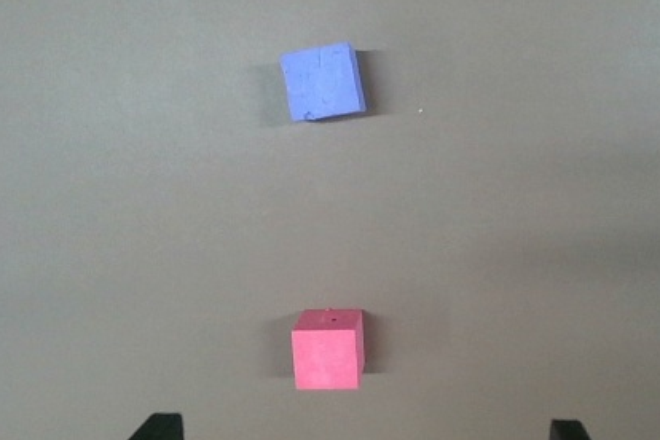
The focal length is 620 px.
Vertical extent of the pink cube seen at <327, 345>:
6 cm
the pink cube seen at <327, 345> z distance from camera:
57 cm
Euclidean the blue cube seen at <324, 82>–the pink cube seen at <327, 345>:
24 cm
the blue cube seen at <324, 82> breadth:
6 cm
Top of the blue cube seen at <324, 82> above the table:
6 cm
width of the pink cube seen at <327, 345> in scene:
7 cm
